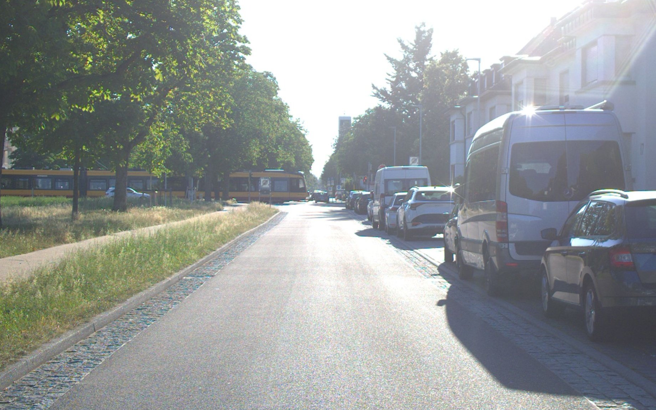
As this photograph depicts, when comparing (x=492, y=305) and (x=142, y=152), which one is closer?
(x=492, y=305)

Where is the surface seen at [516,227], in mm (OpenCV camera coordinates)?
(2577, 301, 16721)

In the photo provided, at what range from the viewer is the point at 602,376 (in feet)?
32.9

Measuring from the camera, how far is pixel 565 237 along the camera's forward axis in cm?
1388

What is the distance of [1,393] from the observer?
8908 mm

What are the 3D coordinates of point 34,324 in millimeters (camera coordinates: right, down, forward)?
(-2872, 1164, 11966)

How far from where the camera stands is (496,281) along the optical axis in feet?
68.5

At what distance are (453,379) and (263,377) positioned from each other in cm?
151

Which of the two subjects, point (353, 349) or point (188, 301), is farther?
point (188, 301)

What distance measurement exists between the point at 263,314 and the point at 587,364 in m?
4.88

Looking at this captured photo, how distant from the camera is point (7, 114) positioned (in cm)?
3075

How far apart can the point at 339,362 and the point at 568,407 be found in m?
2.45

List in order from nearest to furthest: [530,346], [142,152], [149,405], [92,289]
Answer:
1. [149,405]
2. [530,346]
3. [92,289]
4. [142,152]

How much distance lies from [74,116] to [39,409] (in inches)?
961

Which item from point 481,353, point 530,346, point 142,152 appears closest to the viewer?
point 481,353

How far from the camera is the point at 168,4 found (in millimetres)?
28973

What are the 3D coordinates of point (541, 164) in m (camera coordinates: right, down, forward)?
(2.92, -0.55, 16.73)

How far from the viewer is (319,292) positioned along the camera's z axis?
58.7ft

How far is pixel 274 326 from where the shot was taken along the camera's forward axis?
13.1 meters

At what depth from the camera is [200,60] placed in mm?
29905

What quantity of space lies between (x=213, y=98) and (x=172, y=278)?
105ft

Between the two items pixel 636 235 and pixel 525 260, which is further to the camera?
pixel 525 260

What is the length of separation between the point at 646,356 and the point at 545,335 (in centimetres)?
212
